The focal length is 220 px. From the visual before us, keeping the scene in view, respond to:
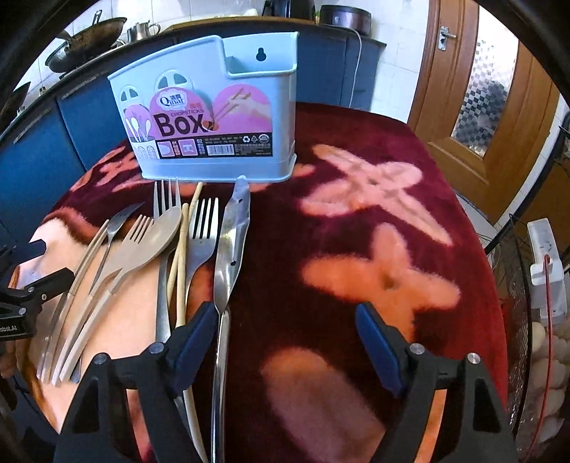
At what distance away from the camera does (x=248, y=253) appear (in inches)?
5.62

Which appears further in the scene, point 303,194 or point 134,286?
point 303,194

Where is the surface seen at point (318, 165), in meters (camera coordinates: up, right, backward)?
(0.086, 0.035, -0.217)

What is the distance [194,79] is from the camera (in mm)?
123

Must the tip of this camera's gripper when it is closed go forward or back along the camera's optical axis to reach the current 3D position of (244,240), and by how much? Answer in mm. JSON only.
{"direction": "forward", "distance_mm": 19}

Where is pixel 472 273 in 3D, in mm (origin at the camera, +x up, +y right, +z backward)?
(-22, 154, -129)

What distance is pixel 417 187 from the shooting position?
201mm

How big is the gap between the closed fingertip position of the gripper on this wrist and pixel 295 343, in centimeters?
2.7

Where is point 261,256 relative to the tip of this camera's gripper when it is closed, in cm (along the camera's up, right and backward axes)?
(3.0, -1.7, -1.2)

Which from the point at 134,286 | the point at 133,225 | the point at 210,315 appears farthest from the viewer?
the point at 133,225

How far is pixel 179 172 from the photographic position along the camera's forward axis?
0.203 meters

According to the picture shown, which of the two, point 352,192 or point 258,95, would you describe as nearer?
point 258,95

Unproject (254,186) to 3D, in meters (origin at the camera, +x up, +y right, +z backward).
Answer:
(0.056, -0.029, -0.196)

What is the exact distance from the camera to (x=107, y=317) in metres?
0.108

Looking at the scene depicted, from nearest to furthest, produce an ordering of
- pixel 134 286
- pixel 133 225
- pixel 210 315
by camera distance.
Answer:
pixel 210 315
pixel 134 286
pixel 133 225

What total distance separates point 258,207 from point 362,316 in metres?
0.115

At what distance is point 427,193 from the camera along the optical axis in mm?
196

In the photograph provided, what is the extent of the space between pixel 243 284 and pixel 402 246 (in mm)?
116

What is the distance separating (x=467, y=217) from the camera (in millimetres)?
179

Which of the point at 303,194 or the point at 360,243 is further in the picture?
the point at 303,194

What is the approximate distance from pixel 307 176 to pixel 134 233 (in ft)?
0.551

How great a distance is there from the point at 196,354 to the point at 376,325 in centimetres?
8.0

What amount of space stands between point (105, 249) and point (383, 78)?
1.620 m

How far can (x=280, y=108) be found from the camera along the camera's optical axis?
0.484 ft

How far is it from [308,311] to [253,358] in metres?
0.040

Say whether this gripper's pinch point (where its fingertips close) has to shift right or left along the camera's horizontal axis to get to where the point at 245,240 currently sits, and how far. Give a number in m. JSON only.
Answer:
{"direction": "left", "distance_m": 0.029}

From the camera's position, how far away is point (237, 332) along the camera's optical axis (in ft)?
0.363
